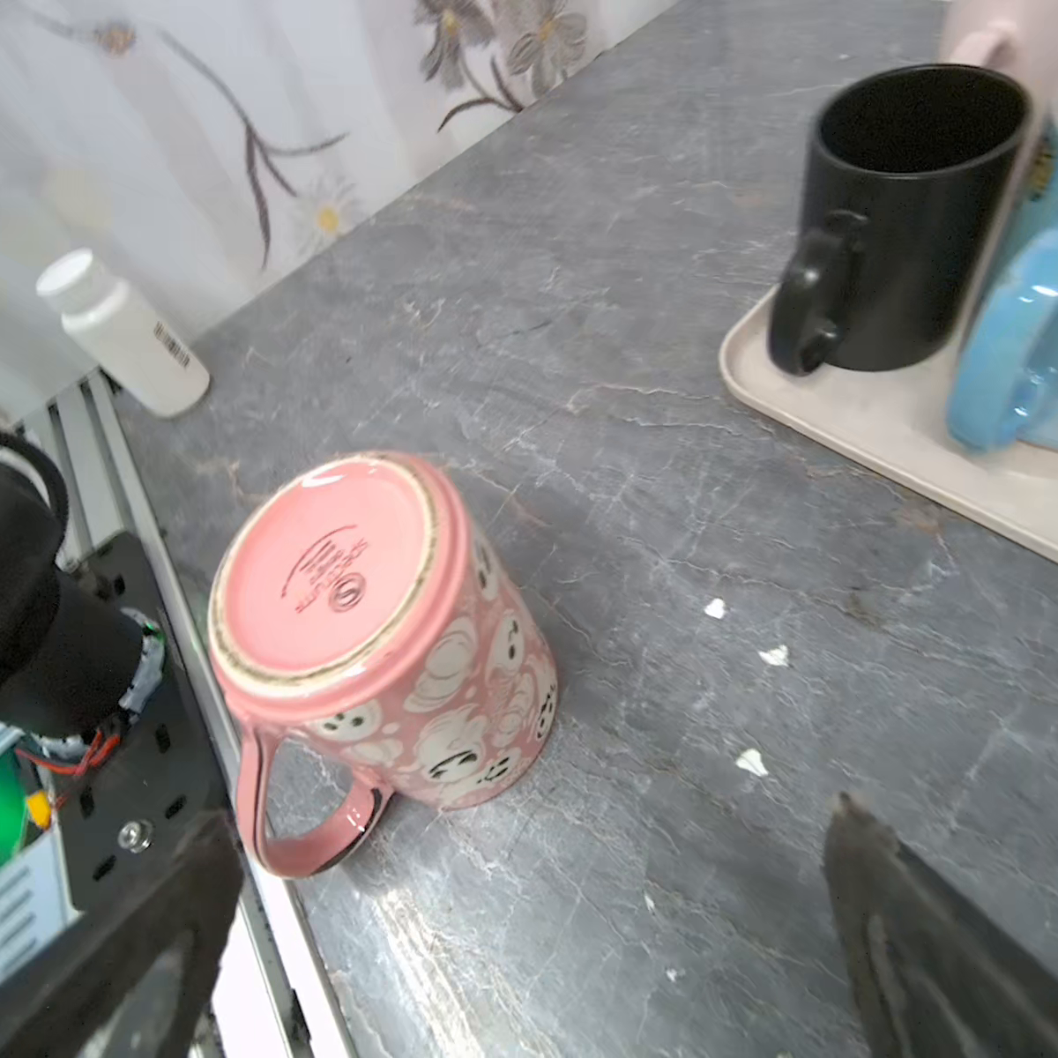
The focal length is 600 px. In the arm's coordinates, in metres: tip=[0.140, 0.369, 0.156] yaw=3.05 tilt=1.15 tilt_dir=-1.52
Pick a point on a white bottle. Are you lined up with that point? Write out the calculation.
White bottle: at (126, 332)
Spot straight below the gripper: (647, 943)
Offset right in the image ≈ -0.305 m
Offset up in the image ≈ 0.321 m
Image right, in the arm's axes = (cos(yaw), sin(yaw)) = (cos(3.05), sin(3.05)) = (-0.996, 0.091)
Image up, in the arm's axes = (-sin(yaw), cos(yaw)) = (-0.091, -0.996)
Move = offset right × image right + offset up × image up = -0.305 × (-0.996, 0.091) + 0.321 × (-0.091, -0.996) = (0.275, -0.347) m
Goal = tip + move = (0.140, 0.369) + (0.275, -0.347) = (0.415, 0.022) m
Length of the move = √(0.275² + (-0.347)²) = 0.443 m
Lined up (within 0.02 m)? 0.443 ≥ 0.02, so no
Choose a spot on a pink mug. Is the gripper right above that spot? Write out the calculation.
Pink mug: at (386, 632)
Spot straight below the gripper: (647, 943)
Offset right in the image ≈ -0.046 m
Offset up in the image ≈ 0.055 m
Image right, in the arm's axes = (cos(yaw), sin(yaw)) = (cos(3.05), sin(3.05)) = (-0.996, 0.091)
Image up, in the arm's axes = (-sin(yaw), cos(yaw)) = (-0.091, -0.996)
Move = offset right × image right + offset up × image up = -0.046 × (-0.996, 0.091) + 0.055 × (-0.091, -0.996) = (0.041, -0.059) m
Goal = tip + move = (0.140, 0.369) + (0.041, -0.059) = (0.181, 0.310) m
Length of the move = √(0.041² + (-0.059)²) = 0.072 m
Lined up (within 0.02 m)? 0.072 ≥ 0.02, so no
